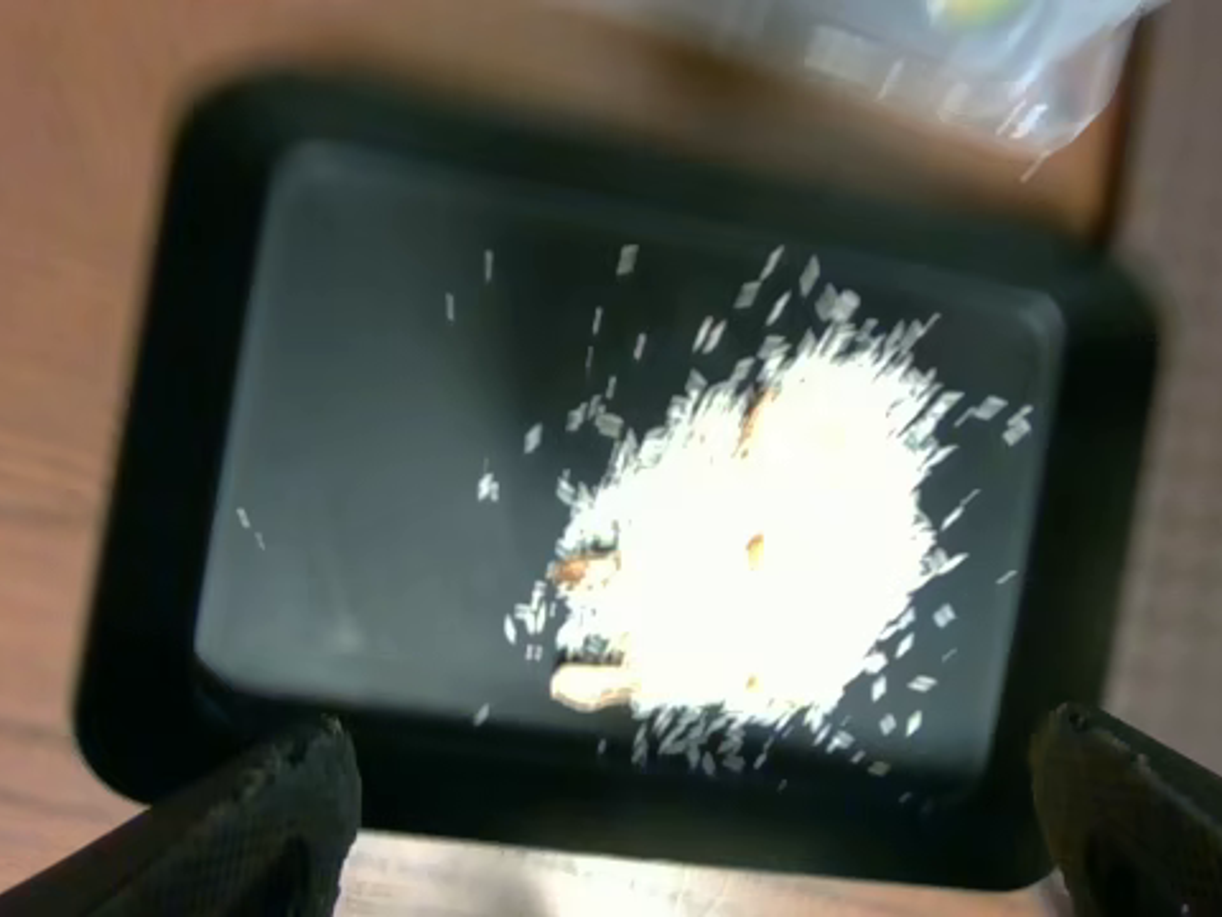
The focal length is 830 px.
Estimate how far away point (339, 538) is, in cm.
24.1
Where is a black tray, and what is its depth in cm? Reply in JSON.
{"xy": [316, 574], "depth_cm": 24.1}
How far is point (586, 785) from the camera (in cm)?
25.1
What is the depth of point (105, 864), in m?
0.063
